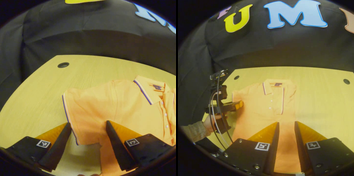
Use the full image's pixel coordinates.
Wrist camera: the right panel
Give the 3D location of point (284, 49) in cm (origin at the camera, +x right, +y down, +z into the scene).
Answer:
(10.8, -29.8, 46.8)

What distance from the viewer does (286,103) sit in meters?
0.34

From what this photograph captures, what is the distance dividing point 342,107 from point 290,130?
0.886 ft

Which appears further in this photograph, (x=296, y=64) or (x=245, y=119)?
(x=296, y=64)

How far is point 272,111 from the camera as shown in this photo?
1.072 feet

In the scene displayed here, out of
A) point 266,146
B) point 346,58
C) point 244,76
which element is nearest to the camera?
point 266,146

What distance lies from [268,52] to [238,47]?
0.946 feet

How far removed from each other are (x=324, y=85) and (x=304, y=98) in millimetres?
167

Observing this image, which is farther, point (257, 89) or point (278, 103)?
point (257, 89)

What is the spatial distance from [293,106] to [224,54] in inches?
31.45

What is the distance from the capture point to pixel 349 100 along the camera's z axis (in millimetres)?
220

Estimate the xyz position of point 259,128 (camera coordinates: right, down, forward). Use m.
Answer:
(-0.038, 0.186, 0.287)

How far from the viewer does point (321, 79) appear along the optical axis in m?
0.39

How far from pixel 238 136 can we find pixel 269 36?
65.6cm

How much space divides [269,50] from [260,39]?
0.392ft

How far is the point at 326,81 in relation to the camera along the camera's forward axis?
0.36 m

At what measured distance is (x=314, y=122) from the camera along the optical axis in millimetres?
235

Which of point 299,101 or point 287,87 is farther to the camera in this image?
point 287,87

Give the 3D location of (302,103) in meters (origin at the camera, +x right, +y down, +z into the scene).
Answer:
(0.165, 0.079, 0.321)

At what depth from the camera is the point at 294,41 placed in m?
0.39

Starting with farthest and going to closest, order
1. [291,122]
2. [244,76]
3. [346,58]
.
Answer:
[244,76], [346,58], [291,122]

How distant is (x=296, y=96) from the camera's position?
360mm

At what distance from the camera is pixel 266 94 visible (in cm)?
42.0
